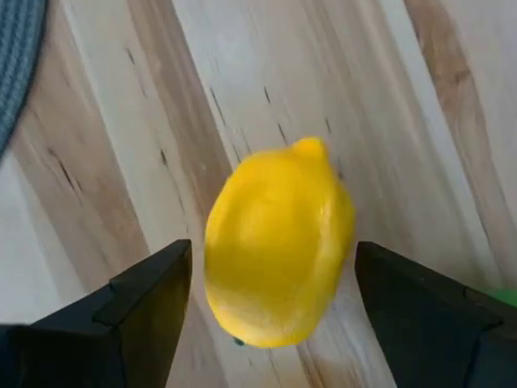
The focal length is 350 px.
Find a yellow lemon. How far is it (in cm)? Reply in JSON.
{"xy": [278, 243], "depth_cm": 10.3}
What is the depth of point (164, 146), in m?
0.144
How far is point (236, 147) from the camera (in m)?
0.143
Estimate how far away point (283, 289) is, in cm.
10.3
